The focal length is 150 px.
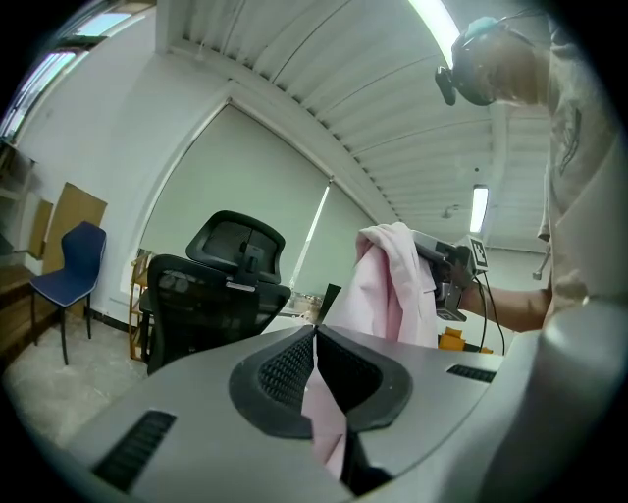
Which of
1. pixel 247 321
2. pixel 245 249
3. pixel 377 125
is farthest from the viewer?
pixel 377 125

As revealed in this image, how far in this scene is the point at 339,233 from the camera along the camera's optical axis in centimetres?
238.8

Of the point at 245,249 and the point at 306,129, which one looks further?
the point at 306,129

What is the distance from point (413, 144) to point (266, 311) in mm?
2285

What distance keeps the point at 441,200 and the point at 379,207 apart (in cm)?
114.3

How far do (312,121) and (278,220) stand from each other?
4.472 feet

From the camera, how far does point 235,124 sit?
4.076 feet

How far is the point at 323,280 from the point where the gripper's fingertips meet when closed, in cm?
221.9

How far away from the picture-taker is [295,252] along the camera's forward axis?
195.9cm

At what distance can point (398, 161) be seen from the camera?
174.4cm

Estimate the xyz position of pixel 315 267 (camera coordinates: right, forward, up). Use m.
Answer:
(0.031, 2.171, -0.217)

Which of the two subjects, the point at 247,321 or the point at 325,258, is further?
the point at 325,258

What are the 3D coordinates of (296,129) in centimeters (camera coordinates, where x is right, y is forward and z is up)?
(-20.2, 150.4, 152.1)

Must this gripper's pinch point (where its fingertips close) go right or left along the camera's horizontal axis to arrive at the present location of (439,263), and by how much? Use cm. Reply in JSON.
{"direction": "right", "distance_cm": 20.4}

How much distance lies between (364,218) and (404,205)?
2.945 feet

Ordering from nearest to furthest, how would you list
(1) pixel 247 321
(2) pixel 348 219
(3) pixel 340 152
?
1. (1) pixel 247 321
2. (3) pixel 340 152
3. (2) pixel 348 219

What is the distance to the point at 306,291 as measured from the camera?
2.121m

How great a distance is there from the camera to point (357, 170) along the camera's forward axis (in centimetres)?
213.3

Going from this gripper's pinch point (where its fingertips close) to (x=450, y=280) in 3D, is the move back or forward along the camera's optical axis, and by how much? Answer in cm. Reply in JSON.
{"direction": "forward", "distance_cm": 8.8}

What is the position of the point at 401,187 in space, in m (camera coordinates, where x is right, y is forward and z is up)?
(1.518, 2.205, 1.133)

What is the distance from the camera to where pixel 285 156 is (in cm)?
167.1

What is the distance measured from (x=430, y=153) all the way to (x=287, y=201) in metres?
1.957

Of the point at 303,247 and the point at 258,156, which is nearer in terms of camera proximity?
the point at 258,156

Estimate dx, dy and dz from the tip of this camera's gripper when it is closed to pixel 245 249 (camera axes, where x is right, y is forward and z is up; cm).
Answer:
(-20.5, 30.1, 6.5)

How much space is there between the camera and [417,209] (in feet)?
8.453

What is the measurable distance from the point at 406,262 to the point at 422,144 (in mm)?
2134

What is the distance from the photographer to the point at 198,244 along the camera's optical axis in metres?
0.370
